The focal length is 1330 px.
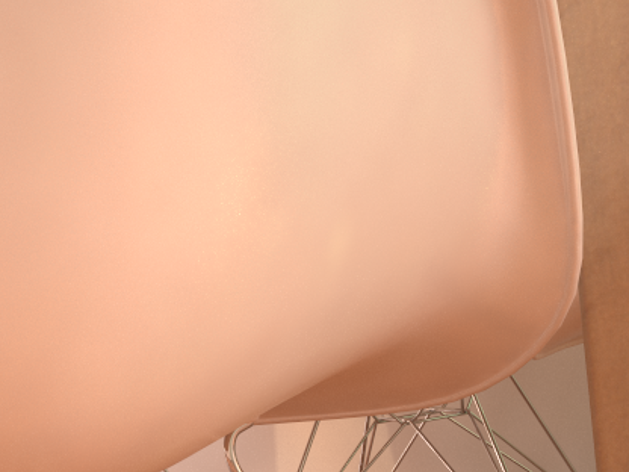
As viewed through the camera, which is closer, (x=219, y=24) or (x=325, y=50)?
(x=219, y=24)

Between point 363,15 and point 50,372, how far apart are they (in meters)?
0.23

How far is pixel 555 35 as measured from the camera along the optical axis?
785 mm

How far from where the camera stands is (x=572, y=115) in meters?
0.80

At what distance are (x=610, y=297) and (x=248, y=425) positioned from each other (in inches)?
9.3

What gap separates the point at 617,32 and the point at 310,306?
30 cm

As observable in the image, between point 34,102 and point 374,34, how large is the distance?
20 centimetres

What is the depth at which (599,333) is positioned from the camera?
86 centimetres

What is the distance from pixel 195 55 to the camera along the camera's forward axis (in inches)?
22.7

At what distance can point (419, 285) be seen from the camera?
79 centimetres

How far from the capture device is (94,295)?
56 centimetres

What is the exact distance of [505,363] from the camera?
893 millimetres

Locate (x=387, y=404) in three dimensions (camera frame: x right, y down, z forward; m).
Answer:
(0.05, 0.12, 0.96)

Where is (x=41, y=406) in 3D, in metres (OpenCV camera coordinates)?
(-0.12, 0.07, 0.57)

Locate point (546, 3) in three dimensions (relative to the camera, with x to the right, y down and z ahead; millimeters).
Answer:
(123, -121, 778)

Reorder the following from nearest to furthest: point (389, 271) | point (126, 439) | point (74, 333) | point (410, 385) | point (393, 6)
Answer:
point (74, 333)
point (126, 439)
point (393, 6)
point (389, 271)
point (410, 385)

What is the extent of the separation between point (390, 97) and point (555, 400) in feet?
6.66

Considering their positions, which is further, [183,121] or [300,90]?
[300,90]

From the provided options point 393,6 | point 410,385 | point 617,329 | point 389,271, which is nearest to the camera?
point 393,6

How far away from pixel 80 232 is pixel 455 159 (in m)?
0.28

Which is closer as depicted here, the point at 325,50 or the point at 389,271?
the point at 325,50

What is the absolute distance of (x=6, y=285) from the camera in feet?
1.80

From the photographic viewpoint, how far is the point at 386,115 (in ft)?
2.29
